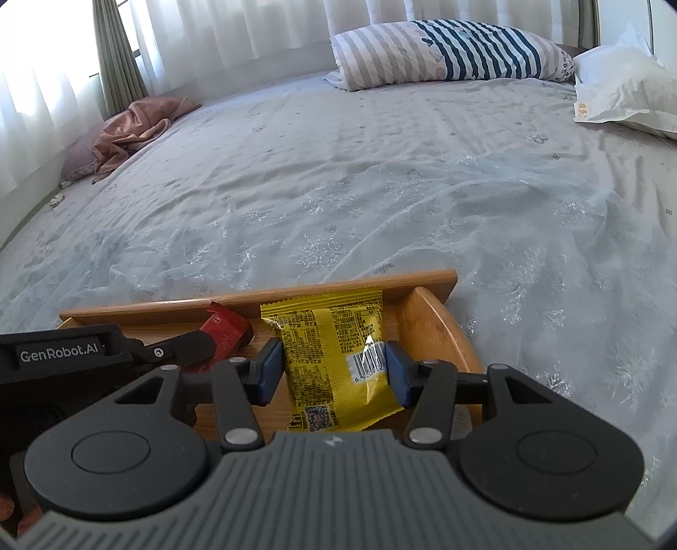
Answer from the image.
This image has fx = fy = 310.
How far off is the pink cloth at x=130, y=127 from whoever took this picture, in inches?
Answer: I'd estimate 36.0 inches.
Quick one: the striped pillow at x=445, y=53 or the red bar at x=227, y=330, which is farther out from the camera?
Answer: I think the striped pillow.
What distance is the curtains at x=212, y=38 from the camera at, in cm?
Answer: That's 110.2 centimeters.
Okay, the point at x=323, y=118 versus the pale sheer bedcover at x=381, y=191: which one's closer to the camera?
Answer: The pale sheer bedcover at x=381, y=191, it seems.
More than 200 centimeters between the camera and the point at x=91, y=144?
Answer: nope
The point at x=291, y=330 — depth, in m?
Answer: I'd estimate 0.146 meters.
